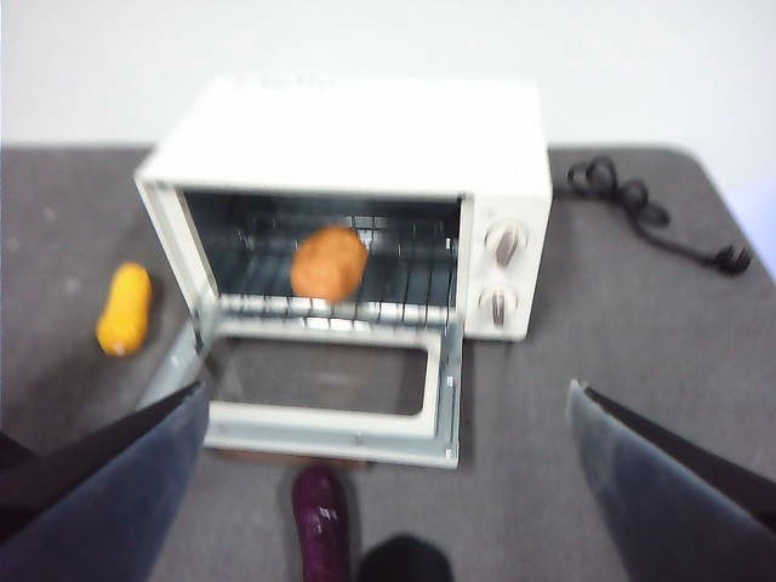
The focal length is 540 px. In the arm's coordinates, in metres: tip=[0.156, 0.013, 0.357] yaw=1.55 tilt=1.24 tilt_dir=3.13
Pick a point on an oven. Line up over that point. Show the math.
Oven: at (353, 135)
Spot straight below the gripper: below the image
Error right in the image ≈ -0.044 m
Error up in the image ≈ 0.415 m
Image right, in the arm's axes = (cos(yaw), sin(yaw)) = (cos(1.55), sin(1.55)) = (0.021, 1.000)
Image up, in the arm's axes = (-sin(yaw), cos(yaw)) = (-1.000, 0.021)
Move = error right × image right + error up × image up = -0.044 × (0.021, 1.000) + 0.415 × (-1.000, 0.021) = (-0.416, -0.035) m
Goal = tip + move = (0.156, 0.013) + (-0.416, -0.035) = (-0.260, -0.022) m
Length of the move = √((-0.416)² + (-0.035)²) = 0.417 m
Lined up before moving (within 0.02 m)? 0.417 ≥ 0.02, so no
